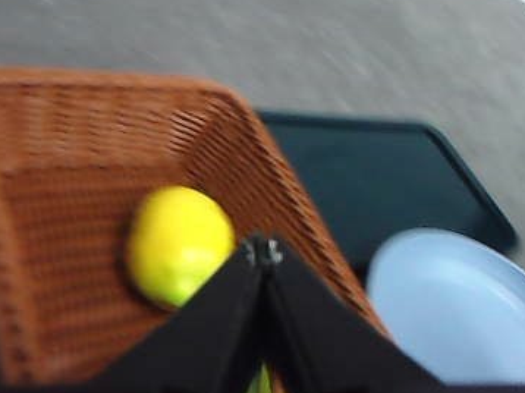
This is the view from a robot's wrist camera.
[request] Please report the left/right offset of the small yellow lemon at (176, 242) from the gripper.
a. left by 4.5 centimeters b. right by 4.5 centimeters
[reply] a
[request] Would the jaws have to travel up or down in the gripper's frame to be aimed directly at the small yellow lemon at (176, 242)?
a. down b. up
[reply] a
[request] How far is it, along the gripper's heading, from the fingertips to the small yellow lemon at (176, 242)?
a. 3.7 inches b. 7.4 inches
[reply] b
